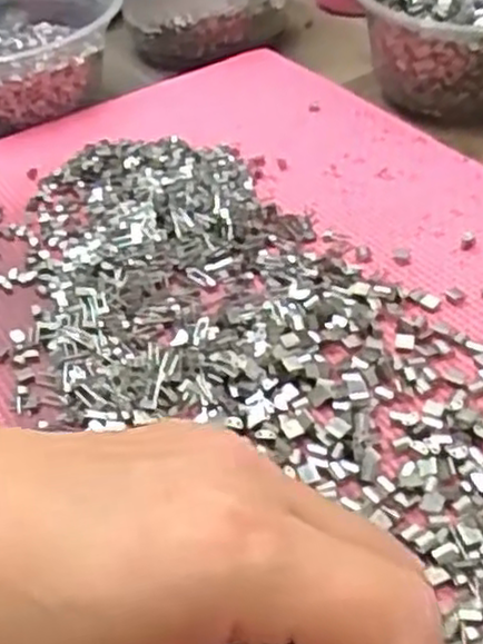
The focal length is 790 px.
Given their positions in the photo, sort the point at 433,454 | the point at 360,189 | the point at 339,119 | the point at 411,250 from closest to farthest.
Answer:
the point at 433,454 → the point at 411,250 → the point at 360,189 → the point at 339,119

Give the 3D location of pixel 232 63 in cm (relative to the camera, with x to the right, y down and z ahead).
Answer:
(-0.7, -15.5, 50.3)

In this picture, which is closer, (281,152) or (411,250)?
(411,250)

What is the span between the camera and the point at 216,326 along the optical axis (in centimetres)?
31.1

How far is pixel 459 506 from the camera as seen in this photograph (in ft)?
0.815

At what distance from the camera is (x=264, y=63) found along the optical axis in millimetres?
500

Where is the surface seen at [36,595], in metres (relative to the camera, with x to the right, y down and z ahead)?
(-0.038, 0.051, 0.142)

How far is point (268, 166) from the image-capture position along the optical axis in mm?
404

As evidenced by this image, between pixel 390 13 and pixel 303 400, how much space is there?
0.811 feet

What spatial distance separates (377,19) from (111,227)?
0.194m

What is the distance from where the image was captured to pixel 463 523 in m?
0.243

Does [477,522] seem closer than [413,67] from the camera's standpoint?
Yes

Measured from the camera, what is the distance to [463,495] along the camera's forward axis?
0.251 metres

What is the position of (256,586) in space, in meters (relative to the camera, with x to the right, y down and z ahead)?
(0.003, 0.048, 0.141)

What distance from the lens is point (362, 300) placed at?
32.0 centimetres

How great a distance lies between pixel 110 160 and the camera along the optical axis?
0.402 meters

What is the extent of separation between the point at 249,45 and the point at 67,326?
29.0cm

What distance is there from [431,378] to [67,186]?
20.5cm

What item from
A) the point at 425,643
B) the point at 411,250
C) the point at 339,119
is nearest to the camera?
the point at 425,643

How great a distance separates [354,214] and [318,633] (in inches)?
9.85

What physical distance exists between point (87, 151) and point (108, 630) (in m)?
0.311

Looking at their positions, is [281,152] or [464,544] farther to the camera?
[281,152]

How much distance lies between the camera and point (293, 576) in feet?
0.472
